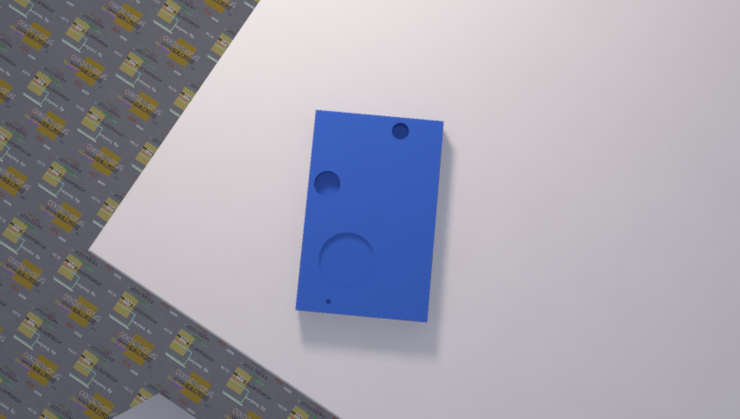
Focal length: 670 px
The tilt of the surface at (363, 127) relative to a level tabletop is 0°.
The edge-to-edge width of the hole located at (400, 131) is 16 mm.
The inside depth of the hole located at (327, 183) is 10 mm.
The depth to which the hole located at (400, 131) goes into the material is 13 mm.
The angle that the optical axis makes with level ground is 84°.
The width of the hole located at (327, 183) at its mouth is 25 mm.
